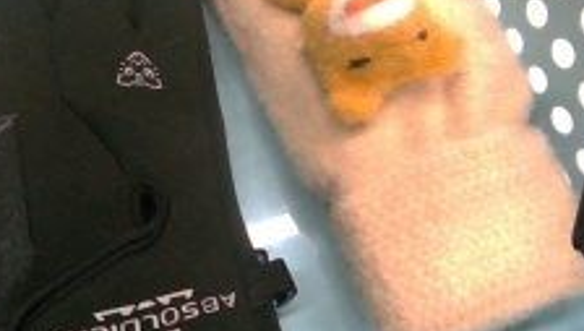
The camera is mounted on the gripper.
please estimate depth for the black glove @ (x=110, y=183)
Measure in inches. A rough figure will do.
Close to 6 inches.
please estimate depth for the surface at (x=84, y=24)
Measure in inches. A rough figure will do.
Close to 7 inches.
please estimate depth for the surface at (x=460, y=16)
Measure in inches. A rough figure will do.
Close to 7 inches.
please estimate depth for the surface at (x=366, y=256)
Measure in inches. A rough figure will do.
Close to 6 inches.
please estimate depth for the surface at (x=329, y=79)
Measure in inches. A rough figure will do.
Close to 6 inches.
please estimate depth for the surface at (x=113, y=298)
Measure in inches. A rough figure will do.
Close to 6 inches.
